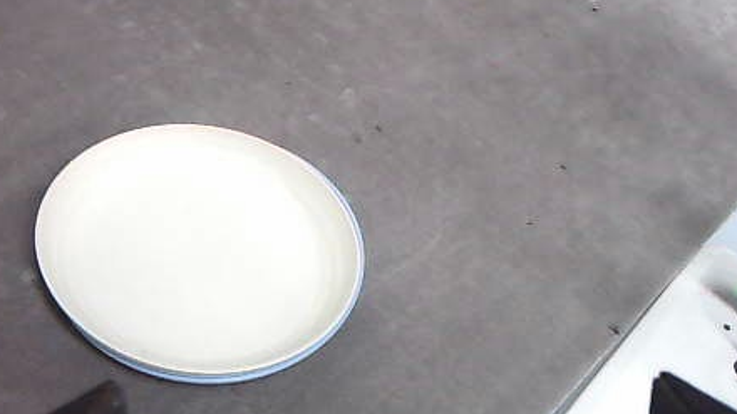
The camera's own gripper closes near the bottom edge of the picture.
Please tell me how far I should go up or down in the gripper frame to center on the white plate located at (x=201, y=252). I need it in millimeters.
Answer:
down: 132 millimeters
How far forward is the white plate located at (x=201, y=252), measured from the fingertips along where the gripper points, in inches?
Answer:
14.4 inches
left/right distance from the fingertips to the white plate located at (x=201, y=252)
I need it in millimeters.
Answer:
left: 129 millimeters
